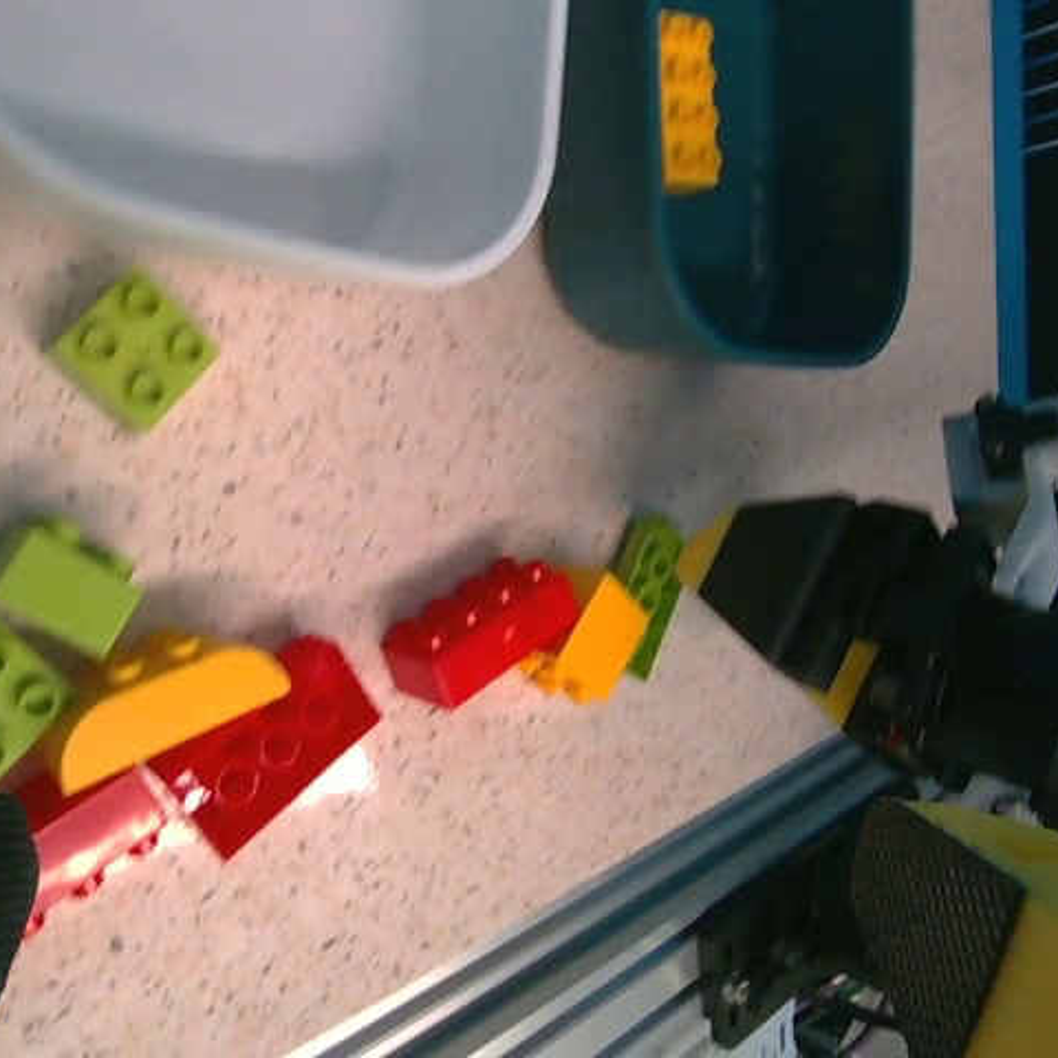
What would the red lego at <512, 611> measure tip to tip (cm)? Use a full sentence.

Based on the photo, the length of the red lego at <512, 611> is estimated at 6.9 centimeters.

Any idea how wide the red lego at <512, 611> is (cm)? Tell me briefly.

The red lego at <512, 611> is roughly 3.2 centimeters across.

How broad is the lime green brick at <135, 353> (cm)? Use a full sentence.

The width across the lime green brick at <135, 353> works out to 3.0 centimeters.

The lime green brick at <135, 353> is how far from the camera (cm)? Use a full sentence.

Measured from the camera, the lime green brick at <135, 353> is 22.4 centimeters away.

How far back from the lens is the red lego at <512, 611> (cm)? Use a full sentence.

In this image, the depth of the red lego at <512, 611> is roughly 28.8 centimeters.

